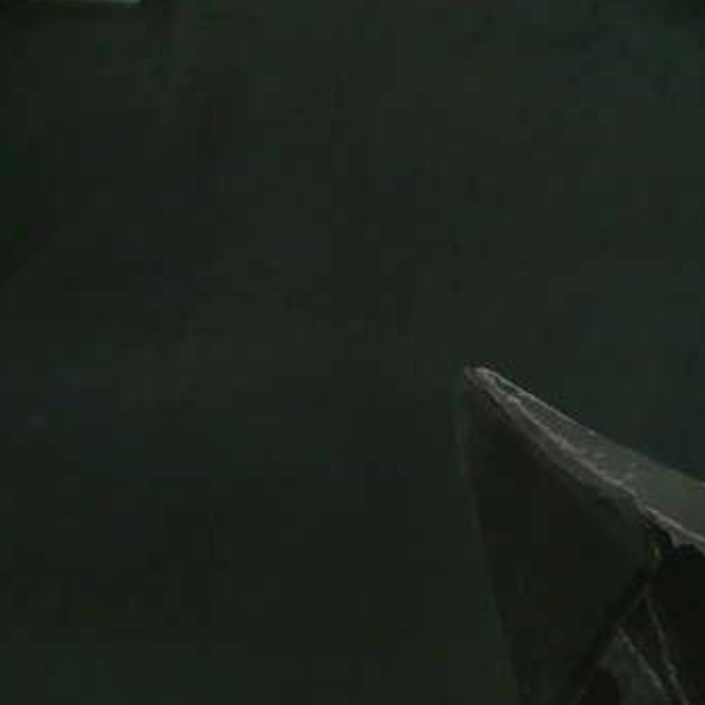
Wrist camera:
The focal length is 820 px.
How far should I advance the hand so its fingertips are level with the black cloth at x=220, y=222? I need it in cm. 14.5 cm.
